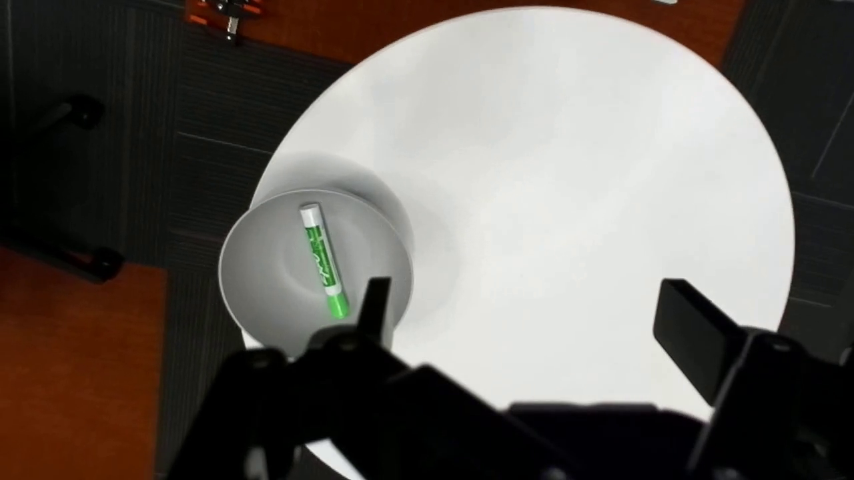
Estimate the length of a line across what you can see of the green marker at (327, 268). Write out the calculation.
True size ≈ 12.2 cm
Endpoints: (308, 204), (342, 318)
Size in pixels = √((342 - 308)² + (318 - 204)²) = 119 px
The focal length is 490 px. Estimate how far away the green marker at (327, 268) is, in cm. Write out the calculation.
Distance = focal length · true size / size in pixels = 490 · 12.2 / 119 = 50.2 cm
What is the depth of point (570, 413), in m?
0.095
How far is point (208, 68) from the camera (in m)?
1.095
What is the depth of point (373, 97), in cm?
44.4
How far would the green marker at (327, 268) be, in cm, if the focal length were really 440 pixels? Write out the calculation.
Distance = focal length · true size / size in pixels = 440 · 12.2 / 119 = 45.1 cm
